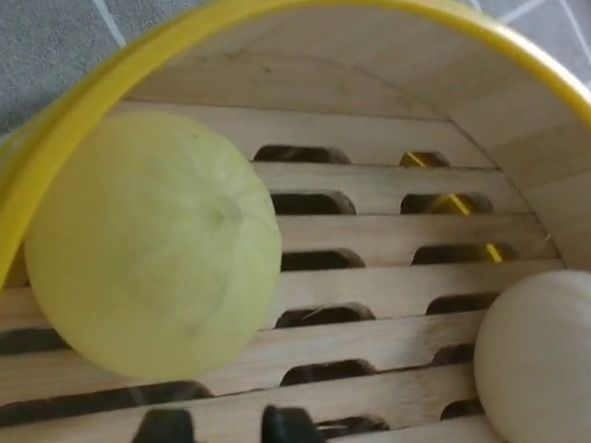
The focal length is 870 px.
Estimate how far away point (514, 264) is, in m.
0.245
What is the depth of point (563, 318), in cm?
21.7
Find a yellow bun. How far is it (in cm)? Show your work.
Location: (151, 245)
Edges: (67, 161), (249, 342)
Apparent size = √((249 - 67)² + (342 - 161)²) = 257 px
True size ≈ 4.7 cm
Depth = focal length × true size / apparent size = 870 × 4.7 / 257 = 15.9 cm
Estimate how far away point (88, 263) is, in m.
0.151
